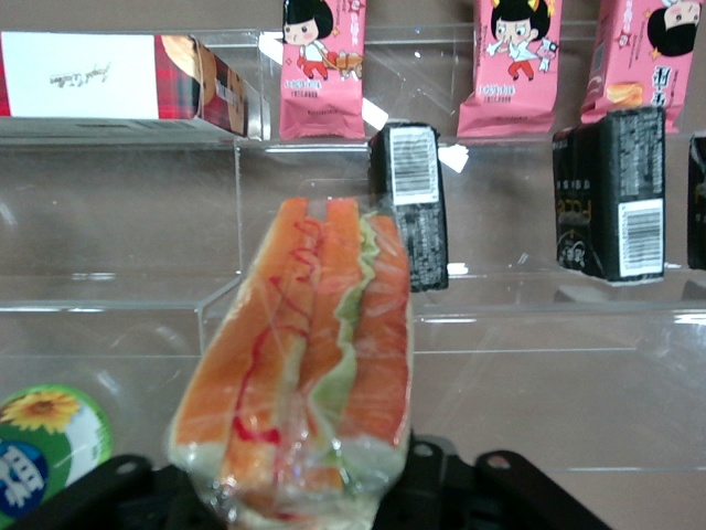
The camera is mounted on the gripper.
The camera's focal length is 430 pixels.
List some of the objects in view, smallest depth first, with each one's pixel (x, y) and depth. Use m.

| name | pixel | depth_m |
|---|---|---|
| green round container | [52, 435] | 0.160 |
| black box | [405, 176] | 0.178 |
| black box | [609, 172] | 0.180 |
| red plaid cookie box | [142, 80] | 0.205 |
| pink snack bag | [516, 52] | 0.243 |
| pink snack bag | [643, 50] | 0.244 |
| pink snack bag | [321, 93] | 0.249 |

